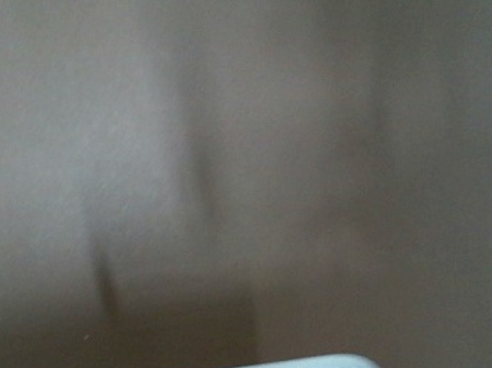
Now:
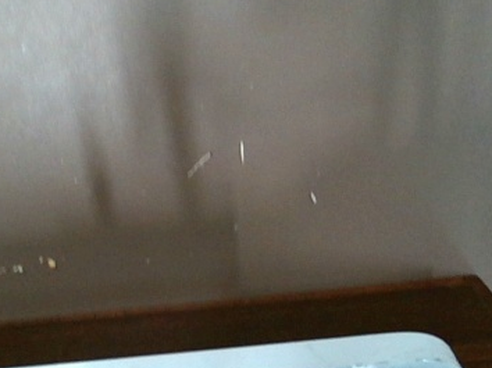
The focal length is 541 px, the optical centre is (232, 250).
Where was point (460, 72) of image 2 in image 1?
[429, 328]
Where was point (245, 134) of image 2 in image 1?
out of view
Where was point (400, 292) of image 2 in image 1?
out of view
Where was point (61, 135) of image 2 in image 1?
out of view
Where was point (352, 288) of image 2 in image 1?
out of view
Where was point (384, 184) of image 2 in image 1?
out of view
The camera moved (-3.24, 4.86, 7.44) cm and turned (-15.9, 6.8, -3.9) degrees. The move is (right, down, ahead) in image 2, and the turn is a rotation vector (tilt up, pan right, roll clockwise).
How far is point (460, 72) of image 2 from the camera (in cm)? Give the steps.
Same point in image 1: (429, 328)
Lens distortion: small
With the camera's turn undone = (429, 328) rotated by (15.9, -6.8, 3.9) degrees = (358, 187)
Parallax in y = 187 - 72 = 115 px
Pixels from centre = 187 - 250 = -63 px
Depth = (focal length * move down - pixels from centre * move ahead) / parallax = (541 * 4.86 - (-63) * 7.44) / 115 = (2629.26 - (-468.72)) / 115 = 3097.98 / 115 = 26.9 cm
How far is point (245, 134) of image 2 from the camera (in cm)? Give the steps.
Same point in image 1: out of view, so can't triangulate
Depth by eye ≈ 26.9 cm
